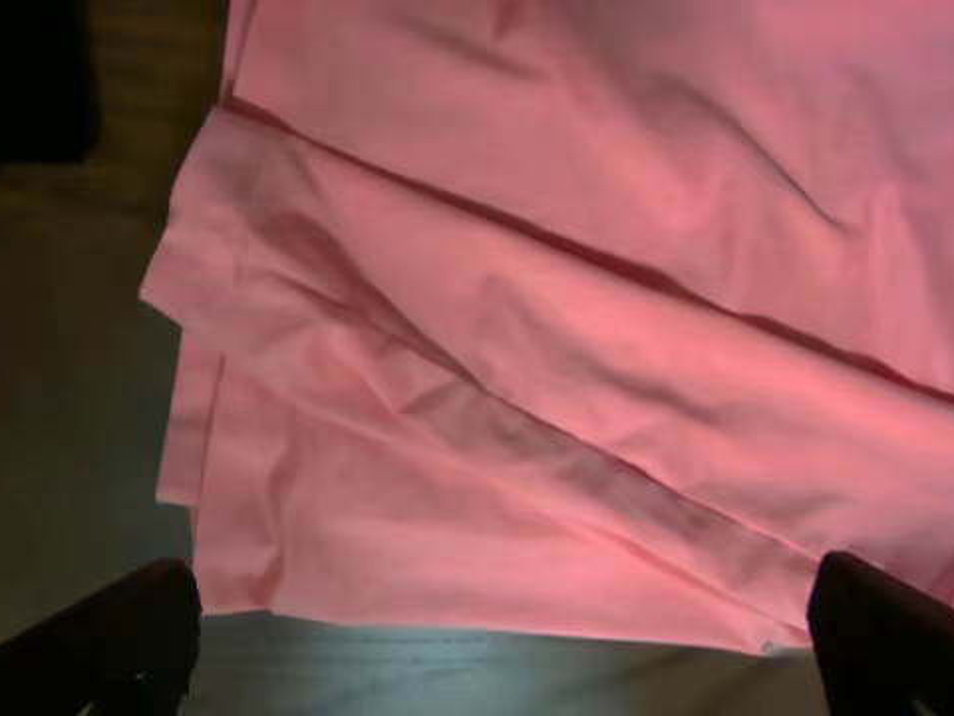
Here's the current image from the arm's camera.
How far away from the fingertips is the pink cloth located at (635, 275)? Give it in inches. Use a full sentence.
Answer:
The separation between the fingertips and the pink cloth measures 6.5 inches.
